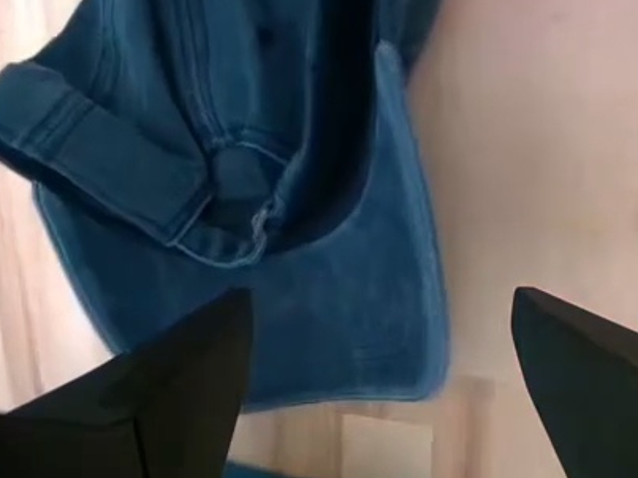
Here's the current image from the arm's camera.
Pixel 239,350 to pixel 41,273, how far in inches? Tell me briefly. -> The Euclidean distance from pixel 239,350 to pixel 41,273 measures 9.1 inches.
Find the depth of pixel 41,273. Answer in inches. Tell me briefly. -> Pixel 41,273 lies at roughly 11.2 inches from the camera.
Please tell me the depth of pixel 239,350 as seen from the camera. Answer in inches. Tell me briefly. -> Seen from the camera, pixel 239,350 lies at a depth of 3.8 inches.
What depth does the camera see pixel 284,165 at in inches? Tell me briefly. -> In camera coordinates, pixel 284,165 has a depth of 8.1 inches.
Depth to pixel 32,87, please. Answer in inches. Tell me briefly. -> Pixel 32,87 lies at roughly 8.0 inches from the camera.
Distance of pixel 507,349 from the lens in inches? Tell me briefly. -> Pixel 507,349 appears at a camera distance of 8.1 inches.
